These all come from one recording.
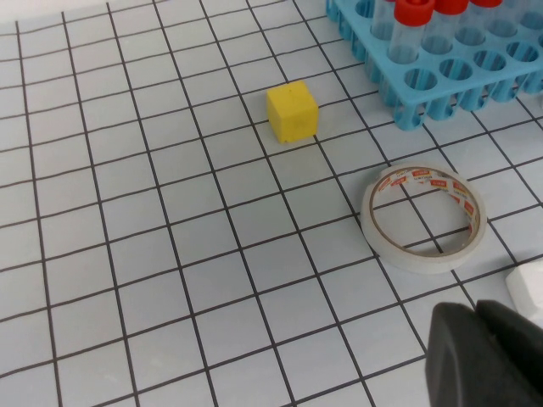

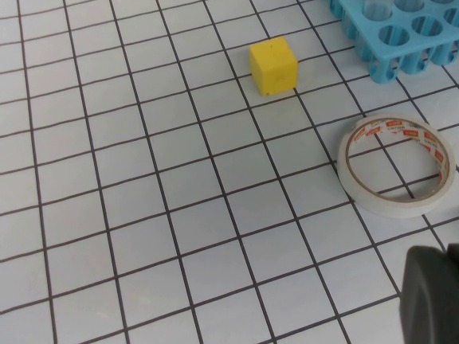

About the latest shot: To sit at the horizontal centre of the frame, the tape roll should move left.
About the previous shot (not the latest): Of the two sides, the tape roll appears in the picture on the right.
